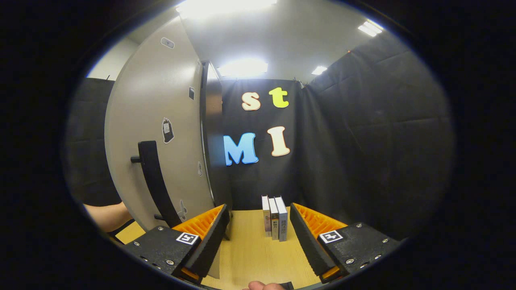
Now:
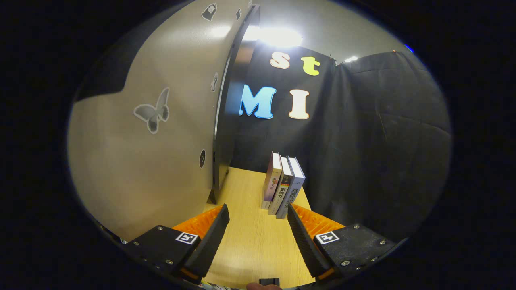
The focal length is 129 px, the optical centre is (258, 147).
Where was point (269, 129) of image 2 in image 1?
[258, 171]
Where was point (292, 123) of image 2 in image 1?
[276, 160]
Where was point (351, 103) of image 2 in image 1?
[324, 125]
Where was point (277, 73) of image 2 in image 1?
[252, 116]
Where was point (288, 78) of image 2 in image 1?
[263, 118]
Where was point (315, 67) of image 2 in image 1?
[284, 97]
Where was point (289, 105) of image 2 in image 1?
[270, 144]
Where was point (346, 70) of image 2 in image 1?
[312, 91]
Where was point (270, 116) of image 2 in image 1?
[256, 159]
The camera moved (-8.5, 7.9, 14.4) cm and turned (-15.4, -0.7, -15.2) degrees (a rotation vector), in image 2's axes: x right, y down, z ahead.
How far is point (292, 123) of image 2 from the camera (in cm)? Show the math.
Match in image 1: (276, 160)
Lens distortion: too large to triangulate
Estimated depth ≈ 94.7 cm
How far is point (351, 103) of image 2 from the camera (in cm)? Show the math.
Match in image 1: (324, 125)
Lens distortion: too large to triangulate
Estimated depth ≈ 73.9 cm
